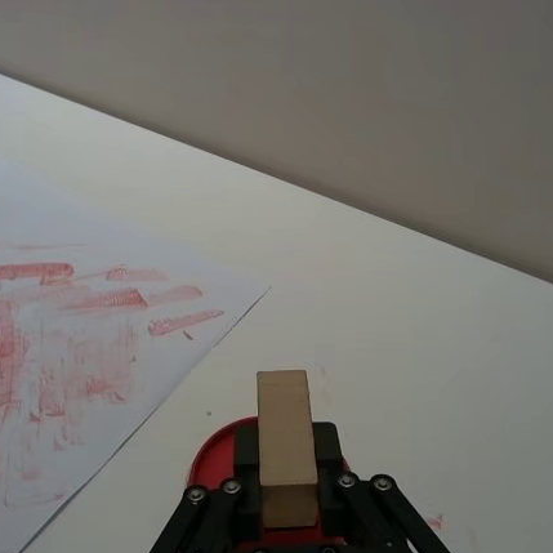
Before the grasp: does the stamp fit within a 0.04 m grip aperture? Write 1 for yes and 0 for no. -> 1
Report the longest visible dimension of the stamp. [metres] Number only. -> 0.049
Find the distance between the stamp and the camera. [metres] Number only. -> 0.155
